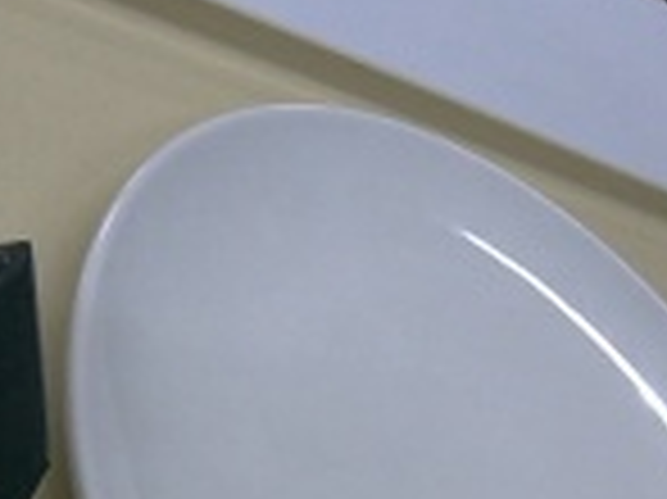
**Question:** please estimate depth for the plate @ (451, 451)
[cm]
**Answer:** The camera is 22.3 cm from the plate @ (451, 451).

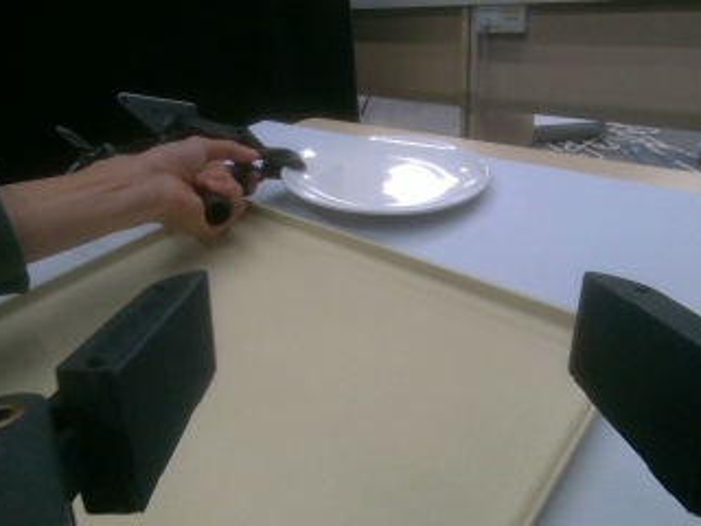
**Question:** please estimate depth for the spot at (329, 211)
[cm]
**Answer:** The camera is 46.0 cm from the spot at (329, 211).

